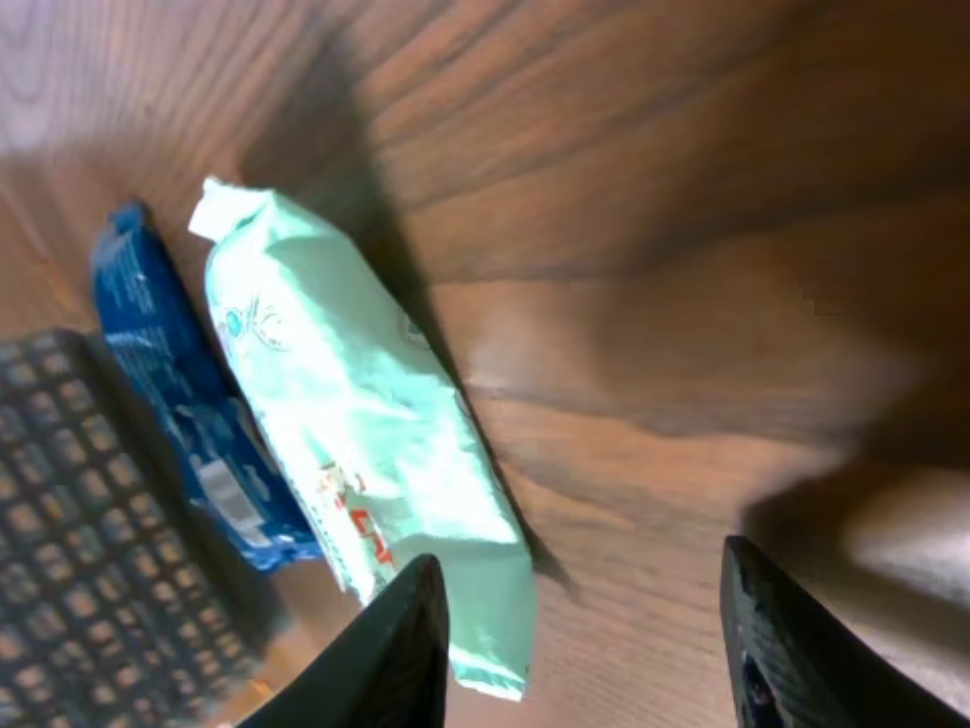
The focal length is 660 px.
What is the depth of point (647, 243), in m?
0.084
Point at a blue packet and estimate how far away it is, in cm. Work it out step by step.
Location: (235, 486)
Endpoints: (104, 235), (276, 567)
Size in the image = √((276 − 104)² + (567 − 235)²) = 374 px
True size ≈ 17.7 cm
Depth = focal length × true size / size in the image = 660 × 17.7 / 374 = 31.2 cm
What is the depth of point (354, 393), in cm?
13.5
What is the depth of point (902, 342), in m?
0.066
